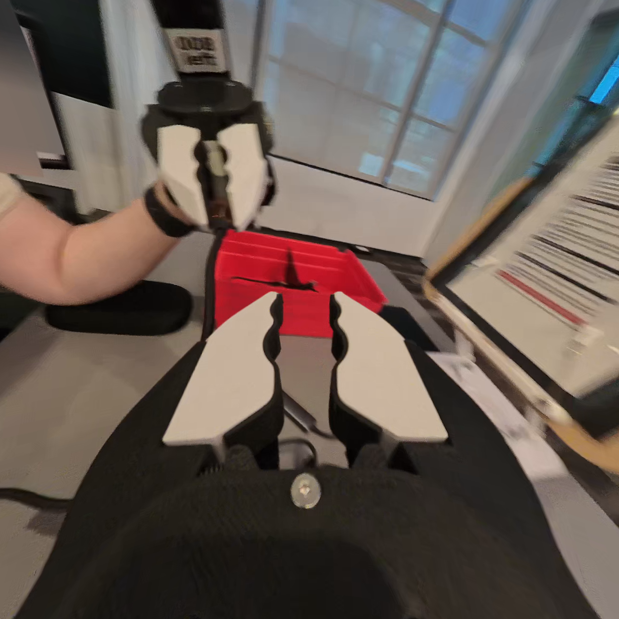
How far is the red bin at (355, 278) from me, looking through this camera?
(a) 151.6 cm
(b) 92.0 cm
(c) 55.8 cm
c
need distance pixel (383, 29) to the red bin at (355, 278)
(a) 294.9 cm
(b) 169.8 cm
a
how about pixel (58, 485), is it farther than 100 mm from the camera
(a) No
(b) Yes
b
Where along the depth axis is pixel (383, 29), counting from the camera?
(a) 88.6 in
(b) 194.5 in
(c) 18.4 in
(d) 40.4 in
a
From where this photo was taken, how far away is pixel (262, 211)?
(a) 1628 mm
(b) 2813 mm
b
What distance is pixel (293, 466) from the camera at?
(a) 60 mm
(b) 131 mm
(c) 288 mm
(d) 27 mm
c
